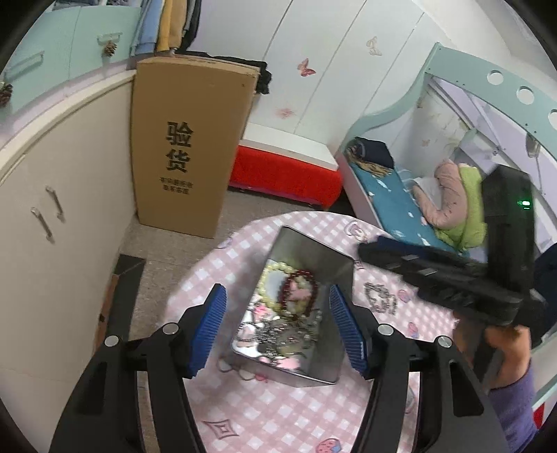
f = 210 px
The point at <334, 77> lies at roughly 112.0 centimetres from the camera.
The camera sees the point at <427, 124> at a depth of 133.7 centimetres.
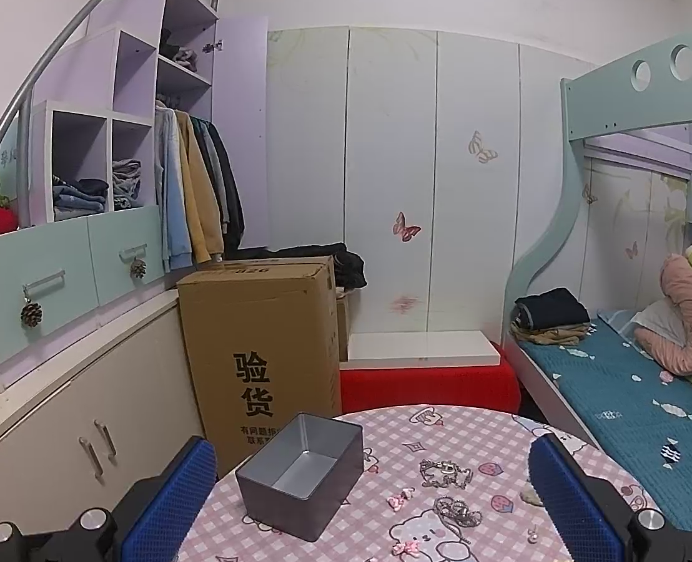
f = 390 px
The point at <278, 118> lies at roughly 164.1 centimetres from the camera.
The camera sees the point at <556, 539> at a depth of 29.7 centimetres.
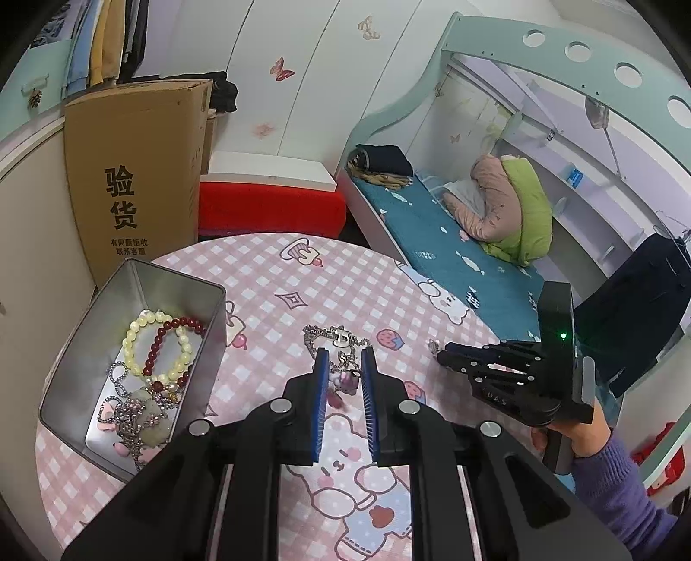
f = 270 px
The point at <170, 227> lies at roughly 71.5 centimetres from the camera.
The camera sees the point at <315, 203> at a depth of 125.5 centimetres.
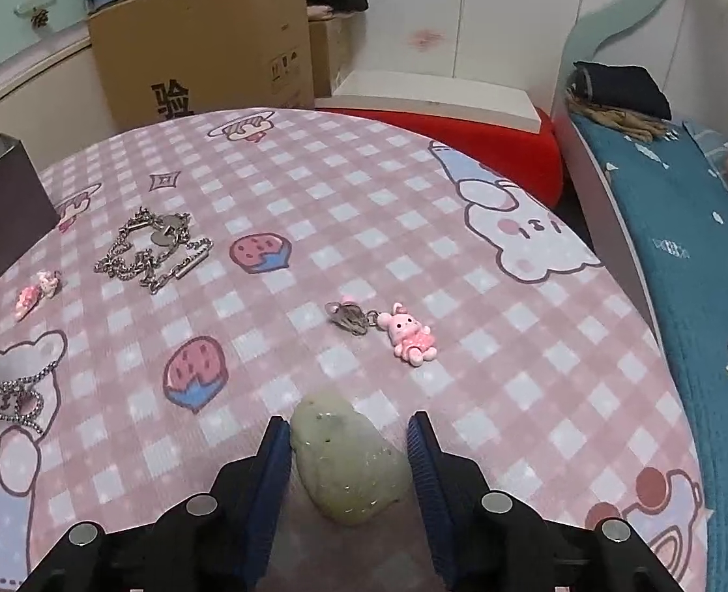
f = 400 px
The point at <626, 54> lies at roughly 99.3 centimetres from the camera.
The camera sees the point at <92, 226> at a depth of 20.8 centimetres.
